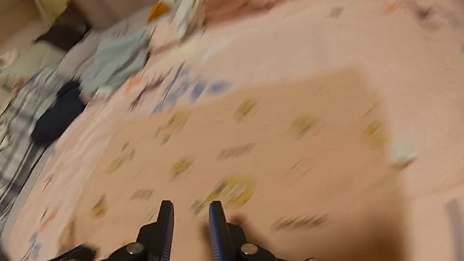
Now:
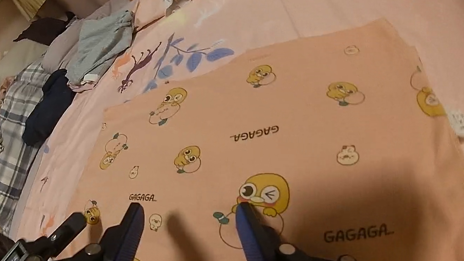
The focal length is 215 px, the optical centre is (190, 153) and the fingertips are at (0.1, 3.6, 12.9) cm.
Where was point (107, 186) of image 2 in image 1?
[111, 188]
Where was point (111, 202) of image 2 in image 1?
[116, 200]
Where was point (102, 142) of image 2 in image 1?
[110, 151]
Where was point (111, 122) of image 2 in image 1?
[121, 135]
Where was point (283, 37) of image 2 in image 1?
[272, 76]
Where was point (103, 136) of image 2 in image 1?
[112, 146]
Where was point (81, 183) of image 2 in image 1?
[88, 184]
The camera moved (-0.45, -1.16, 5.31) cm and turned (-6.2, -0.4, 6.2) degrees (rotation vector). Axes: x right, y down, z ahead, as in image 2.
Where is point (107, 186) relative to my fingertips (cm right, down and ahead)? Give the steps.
In image 1: (111, 188)
Lens distortion: too large to triangulate
Depth ≈ 21.6 cm
Right of the camera ≈ -9.0 cm
Down from the camera ≈ 3.5 cm
Offset = (right, down, depth) - fingertips = (-9.0, 3.5, 21.6) - (0.1, 3.6, 12.9) = (-9.1, -0.1, 8.7) cm
Would closing now pinch that exact spot? no
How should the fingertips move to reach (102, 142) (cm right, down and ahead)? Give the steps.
In image 1: (110, 151)
Lens distortion: too large to triangulate
Depth ≈ 27.2 cm
Right of the camera ≈ -11.9 cm
Down from the camera ≈ -1.5 cm
Offset = (right, down, depth) - fingertips = (-11.9, -1.5, 27.2) - (0.1, 3.6, 12.9) = (-12.0, -5.1, 14.3) cm
Would closing now pinch that exact spot? no
